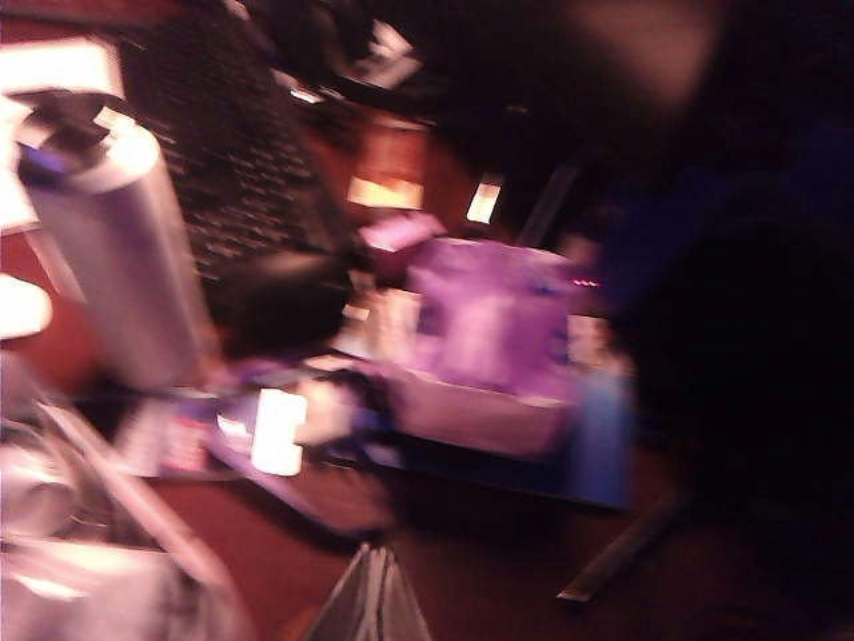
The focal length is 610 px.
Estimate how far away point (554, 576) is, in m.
0.361
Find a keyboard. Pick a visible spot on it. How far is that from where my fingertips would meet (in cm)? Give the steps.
Where the fingertips would meet: pixel (377, 555), depth: about 9.6 cm
Keyboard: pixel (200, 86), depth: about 61.4 cm
Ahead = object depth - fingertip depth = 61.4 - 9.6 = 51.8 cm
Right of the fingertips: about -22.6 cm
Down from the fingertips: about -27.1 cm
Straight-line distance = sqrt(ahead^2 + right^2 + down^2) = sqrt(51.8^2 + (-22.6)^2 + (-27.1)^2) = 62.7 cm
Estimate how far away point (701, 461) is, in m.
0.411
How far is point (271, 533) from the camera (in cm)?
36.3
